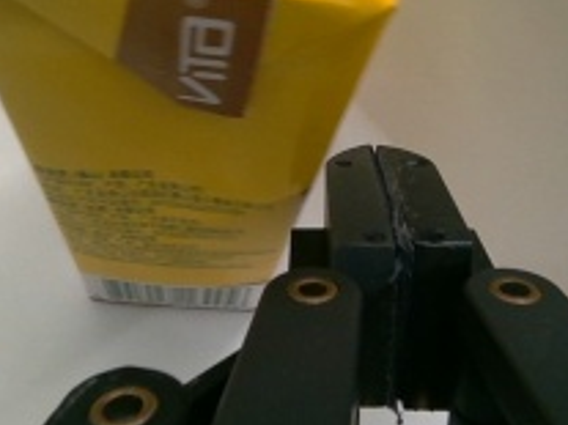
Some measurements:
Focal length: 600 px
### In this picture, how far from the camera is the carton at (176, 53) in centimetres? A rough figure will do. Write "missing" for anything that's not in the picture.
6

### What's the distance to the spot at pixel (215, 311) from the camera position in centimetres? A rough figure will do.
15

